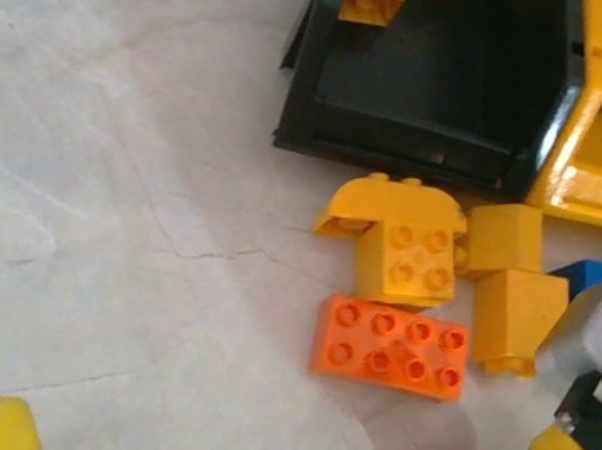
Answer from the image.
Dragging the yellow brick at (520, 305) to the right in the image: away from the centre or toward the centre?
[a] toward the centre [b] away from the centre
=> b
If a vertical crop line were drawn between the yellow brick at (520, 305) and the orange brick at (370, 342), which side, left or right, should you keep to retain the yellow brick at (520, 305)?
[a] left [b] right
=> b
